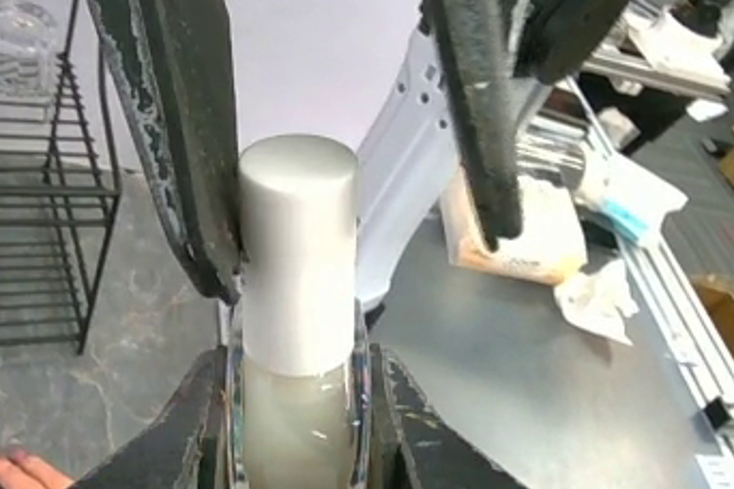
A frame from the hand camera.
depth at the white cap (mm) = 103
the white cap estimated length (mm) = 31
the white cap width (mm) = 14
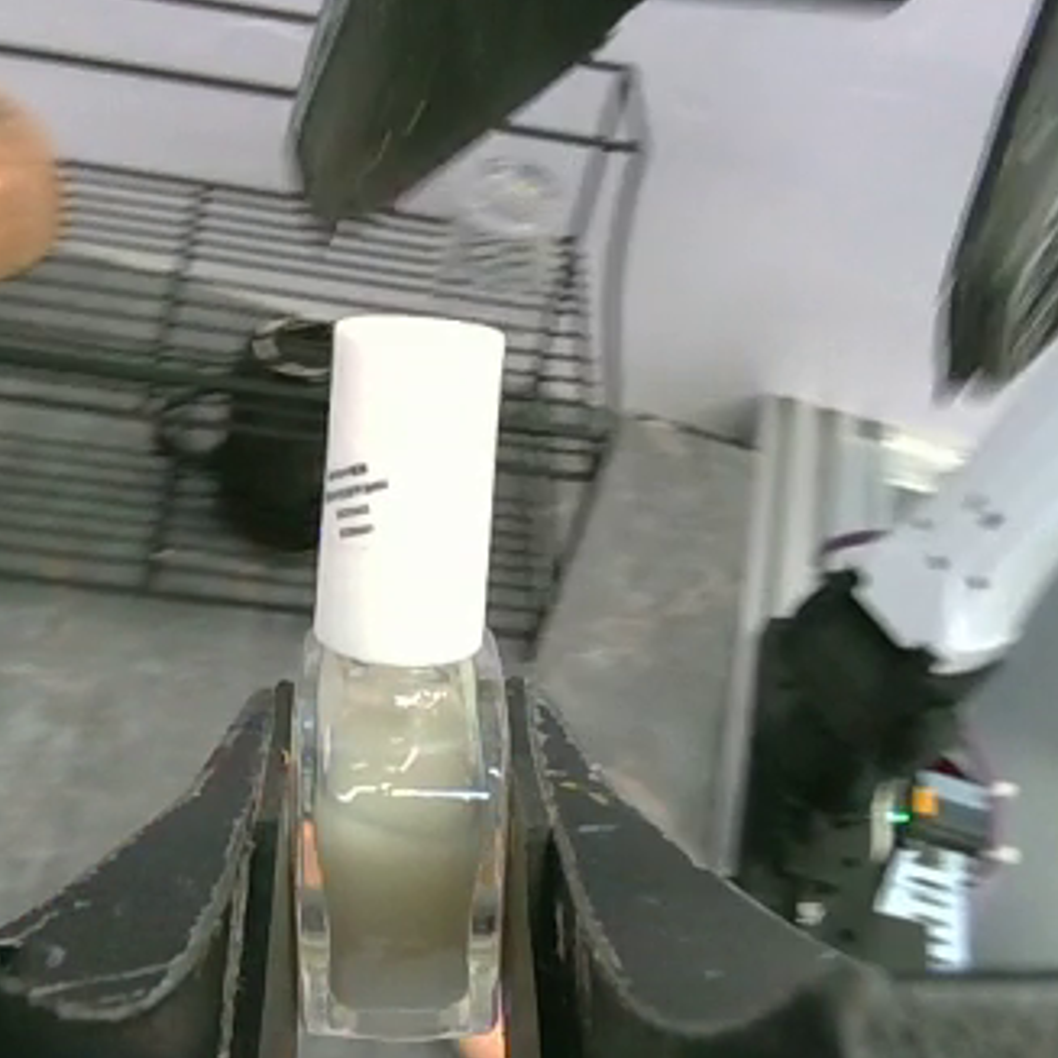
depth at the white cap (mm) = 110
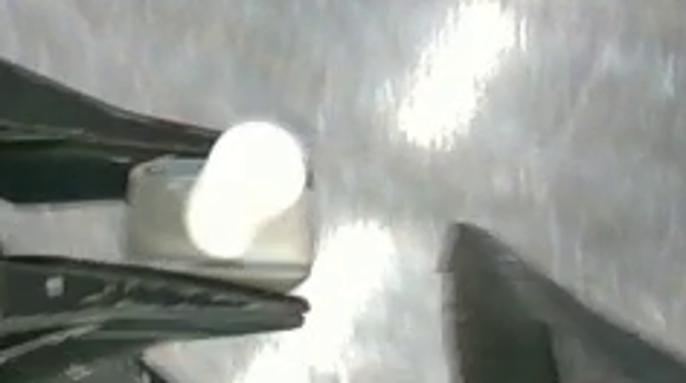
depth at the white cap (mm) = 183
